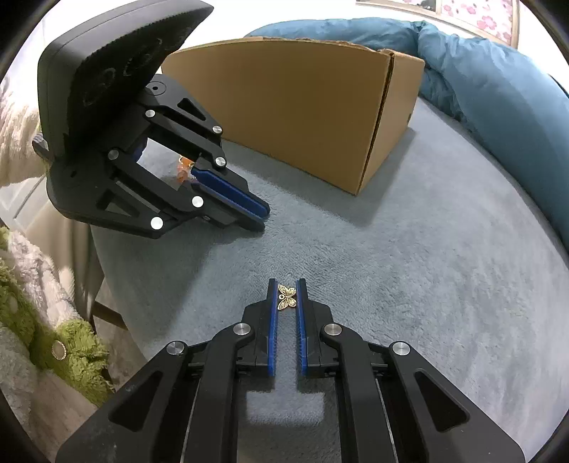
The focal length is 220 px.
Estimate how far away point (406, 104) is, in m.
0.171
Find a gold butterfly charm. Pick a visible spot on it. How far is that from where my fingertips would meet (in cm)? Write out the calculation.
Where the fingertips would meet: at (291, 295), depth ≈ 12.9 cm
Gold butterfly charm: at (286, 296), depth ≈ 11.6 cm
Ahead = object depth - fingertip depth = 11.6 - 12.9 = -1.3 cm
Right of the fingertips ≈ -0.3 cm
Down from the fingertips ≈ -0.3 cm
Distance = √(ahead² + right² + down²) = √((-1.3)² + (-0.3)² + (-0.3)²) = 1.4 cm
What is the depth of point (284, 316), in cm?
10.9
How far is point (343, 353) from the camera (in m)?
0.068
